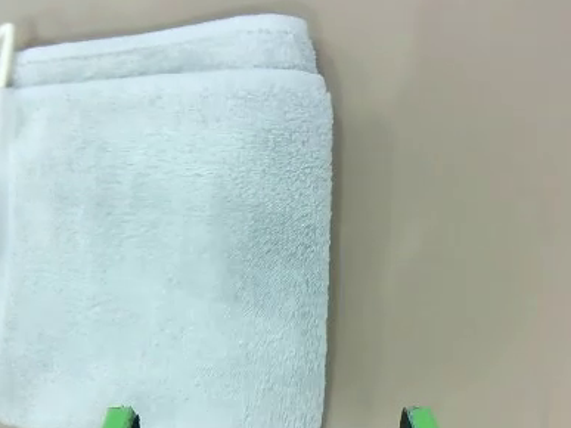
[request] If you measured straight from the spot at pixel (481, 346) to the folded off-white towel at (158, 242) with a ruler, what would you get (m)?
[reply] Estimated: 0.151 m.
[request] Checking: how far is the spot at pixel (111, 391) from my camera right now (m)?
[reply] Around 0.249 m.
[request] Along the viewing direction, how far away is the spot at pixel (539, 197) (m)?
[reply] 0.207 m.
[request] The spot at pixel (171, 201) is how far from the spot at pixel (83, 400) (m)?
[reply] 0.115 m or so.
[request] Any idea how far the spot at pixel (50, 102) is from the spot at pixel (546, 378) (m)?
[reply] About 0.266 m apart.
